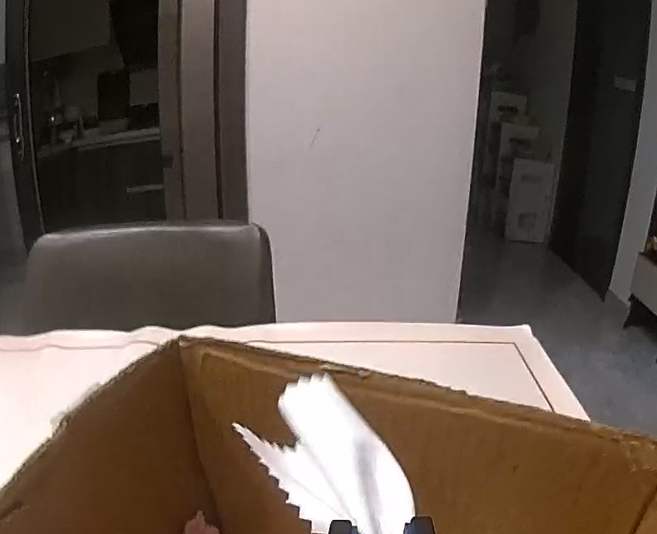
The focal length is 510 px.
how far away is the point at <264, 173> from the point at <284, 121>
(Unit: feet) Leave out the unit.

0.5

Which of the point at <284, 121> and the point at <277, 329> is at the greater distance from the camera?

point at <284, 121>

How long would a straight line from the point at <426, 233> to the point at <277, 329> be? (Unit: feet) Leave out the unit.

2.9

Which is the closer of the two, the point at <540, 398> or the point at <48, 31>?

point at <540, 398>

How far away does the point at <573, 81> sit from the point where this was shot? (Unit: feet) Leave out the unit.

9.8

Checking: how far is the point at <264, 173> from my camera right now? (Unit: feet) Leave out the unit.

4.4

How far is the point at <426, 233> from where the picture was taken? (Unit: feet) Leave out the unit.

4.5

